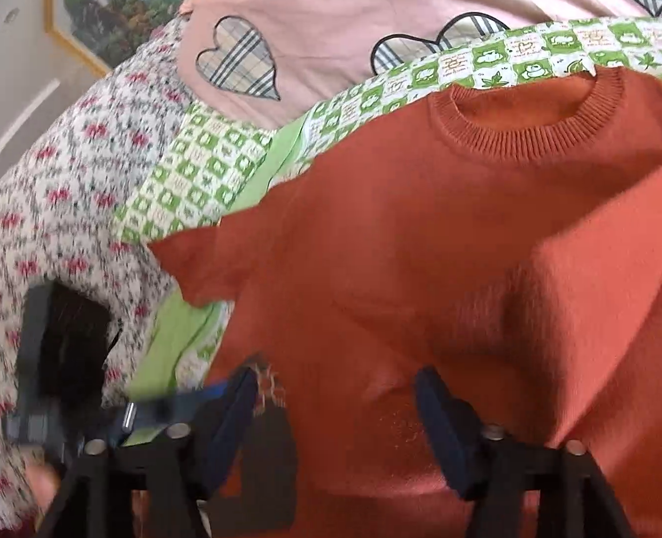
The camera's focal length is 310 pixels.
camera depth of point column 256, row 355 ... 23 cm
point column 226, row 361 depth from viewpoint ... 25 cm
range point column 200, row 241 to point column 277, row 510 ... 49 cm
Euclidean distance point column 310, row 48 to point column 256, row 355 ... 41 cm
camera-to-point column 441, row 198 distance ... 18 cm
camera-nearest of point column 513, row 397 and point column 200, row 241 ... point column 513, row 397
